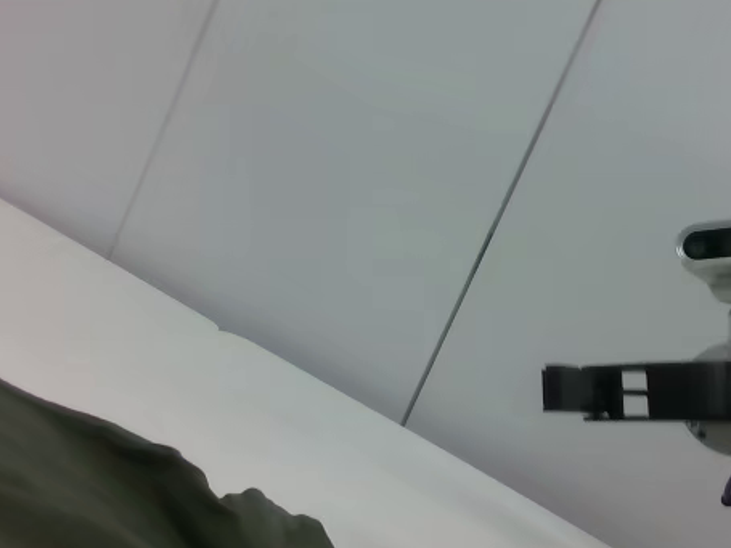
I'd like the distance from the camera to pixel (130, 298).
Roughly 924 millimetres.
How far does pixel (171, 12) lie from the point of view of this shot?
Pixel (171, 12) sits about 1022 millimetres away.
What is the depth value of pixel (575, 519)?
Roughly 879 millimetres from the viewpoint.
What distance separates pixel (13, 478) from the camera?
463 millimetres or so.
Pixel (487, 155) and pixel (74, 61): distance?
Roughly 470 millimetres in a straight line.
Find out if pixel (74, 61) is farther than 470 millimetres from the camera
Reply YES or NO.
YES
